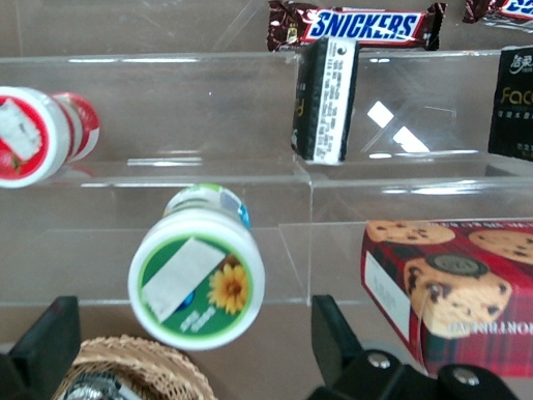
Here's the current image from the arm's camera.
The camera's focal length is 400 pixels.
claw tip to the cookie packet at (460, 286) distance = 10.5 cm
